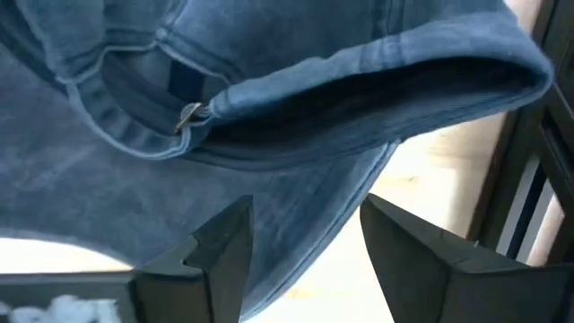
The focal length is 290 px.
[INFO] gripper move toward the blue denim hat seen at <335, 76>: 0.3 inches to the right; 1.9 inches up; 0.3 inches forward
[INFO] gripper tip distance to the white label: 3.2 inches
